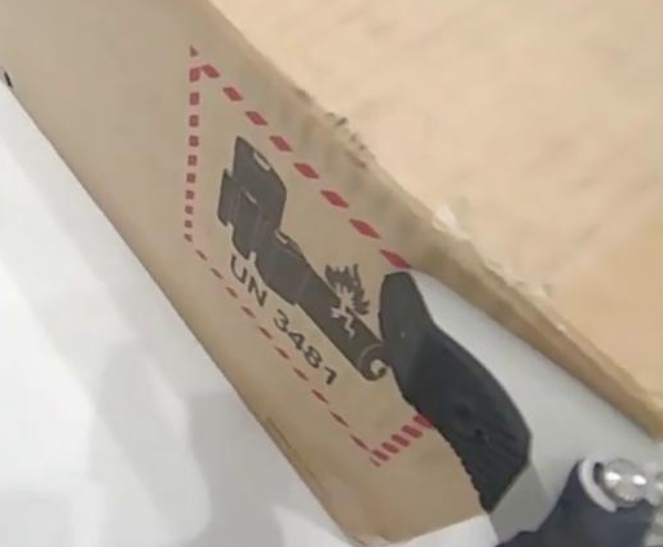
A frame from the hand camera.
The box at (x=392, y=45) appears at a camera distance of 12.0 cm.
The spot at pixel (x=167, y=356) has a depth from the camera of 25.2 cm.
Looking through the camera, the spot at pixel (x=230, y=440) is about 24.3 cm away.
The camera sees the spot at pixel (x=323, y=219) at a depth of 13.2 cm.
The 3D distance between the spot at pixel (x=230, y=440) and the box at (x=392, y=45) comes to 17.1 cm.
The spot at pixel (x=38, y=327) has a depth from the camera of 24.3 cm.
